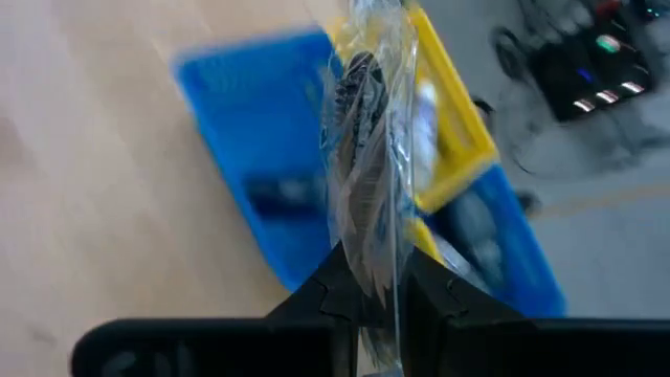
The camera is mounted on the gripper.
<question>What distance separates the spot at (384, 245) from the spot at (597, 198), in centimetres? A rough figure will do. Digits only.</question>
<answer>248</answer>
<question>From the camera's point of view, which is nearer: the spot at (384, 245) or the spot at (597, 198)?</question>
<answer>spot at (384, 245)</answer>
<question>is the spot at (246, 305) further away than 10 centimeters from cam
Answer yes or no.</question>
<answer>Yes</answer>
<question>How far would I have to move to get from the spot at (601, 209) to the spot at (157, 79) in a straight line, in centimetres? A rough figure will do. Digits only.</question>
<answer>247</answer>
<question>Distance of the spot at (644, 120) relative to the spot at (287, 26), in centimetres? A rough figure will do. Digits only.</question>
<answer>285</answer>
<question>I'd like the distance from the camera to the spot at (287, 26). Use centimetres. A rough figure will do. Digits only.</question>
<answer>30</answer>
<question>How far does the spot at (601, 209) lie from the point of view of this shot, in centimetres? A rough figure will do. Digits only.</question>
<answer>201</answer>
